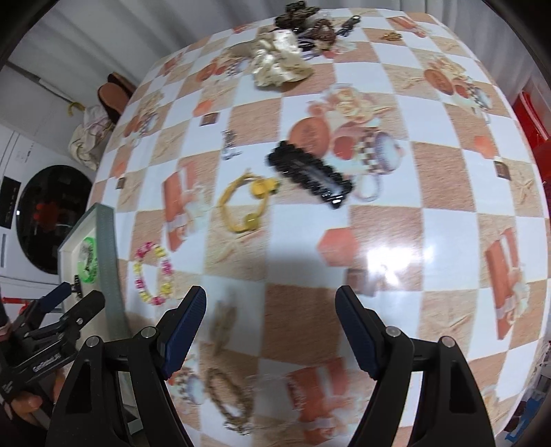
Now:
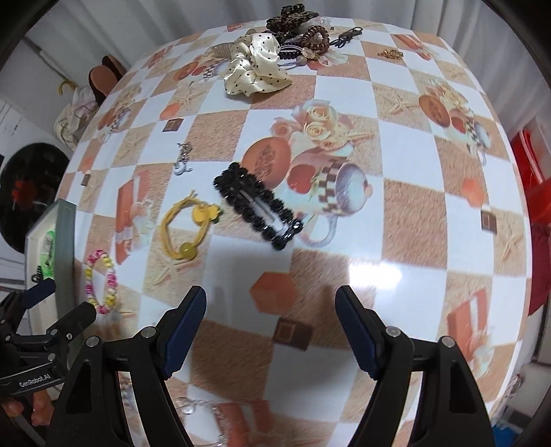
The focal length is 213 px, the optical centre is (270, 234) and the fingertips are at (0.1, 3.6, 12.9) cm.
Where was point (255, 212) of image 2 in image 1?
[310, 179]
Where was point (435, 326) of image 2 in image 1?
[475, 262]
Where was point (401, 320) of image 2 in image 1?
[448, 258]
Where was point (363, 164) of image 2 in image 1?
[391, 131]
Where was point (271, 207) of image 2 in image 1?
[324, 172]
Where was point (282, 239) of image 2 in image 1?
[338, 198]
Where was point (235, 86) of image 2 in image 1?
[266, 78]
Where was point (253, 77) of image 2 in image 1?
[281, 69]
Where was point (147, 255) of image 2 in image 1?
[206, 236]
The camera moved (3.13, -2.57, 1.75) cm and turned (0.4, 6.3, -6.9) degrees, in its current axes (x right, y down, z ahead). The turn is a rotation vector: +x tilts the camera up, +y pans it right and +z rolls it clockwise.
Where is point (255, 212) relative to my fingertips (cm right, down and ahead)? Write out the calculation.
Same point in image 1: (310, 179)
Lens distortion: too large to triangulate
Depth by eye ~ 15.7 cm
Right of the camera = (x - centre x) * depth / focal length = (255 - 270) * 15.7 / 213 = -1.1 cm
Down from the camera = (y - centre y) * depth / focal length = (212 - 234) * 15.7 / 213 = -1.6 cm
Offset = (right, down, depth) - fingertips = (-1.1, -1.6, 15.7) - (0.1, 3.6, 12.9) = (-1.2, -5.2, 2.8) cm
Would closing now pinch that exact spot? no
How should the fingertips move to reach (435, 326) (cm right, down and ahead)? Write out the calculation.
Same point in image 1: (475, 262)
Lens distortion: too large to triangulate
Depth by eye ~ 11.5 cm
Right of the camera ~ 12.7 cm
Down from the camera ~ 7.1 cm
Offset = (right, down, depth) - fingertips = (12.7, 7.1, 11.5) - (0.1, 3.6, 12.9) = (12.6, 3.5, -1.4) cm
Would closing now pinch that exact spot? no
